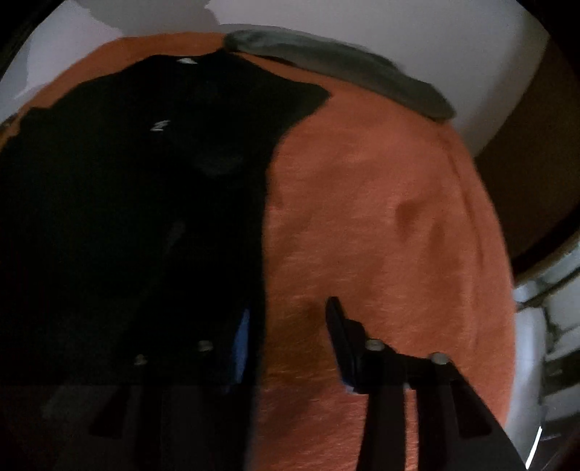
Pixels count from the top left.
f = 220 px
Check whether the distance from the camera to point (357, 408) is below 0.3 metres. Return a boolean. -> True
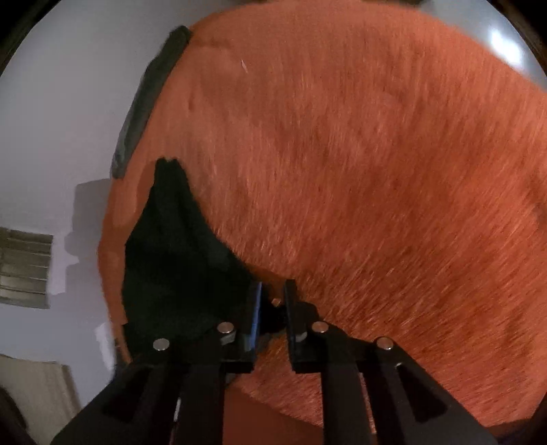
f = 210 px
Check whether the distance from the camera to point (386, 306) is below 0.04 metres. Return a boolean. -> False
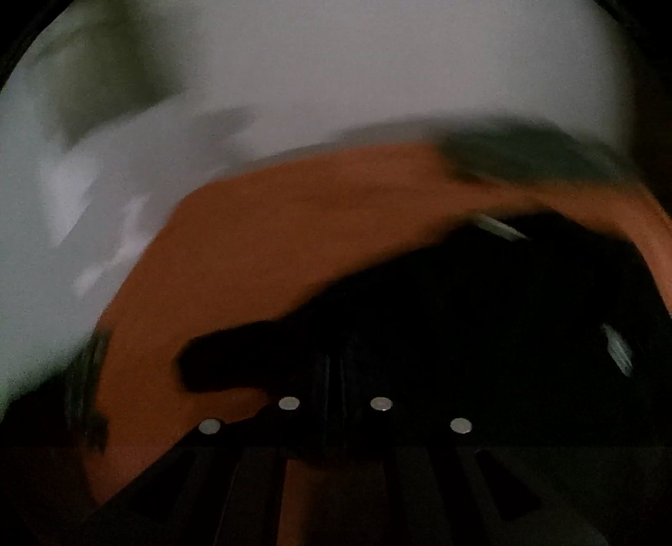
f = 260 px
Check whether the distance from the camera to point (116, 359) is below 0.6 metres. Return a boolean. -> True
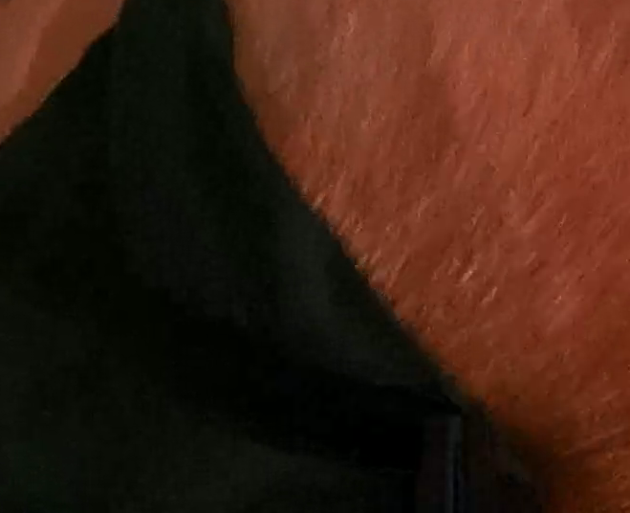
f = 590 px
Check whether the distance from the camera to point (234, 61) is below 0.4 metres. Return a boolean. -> True
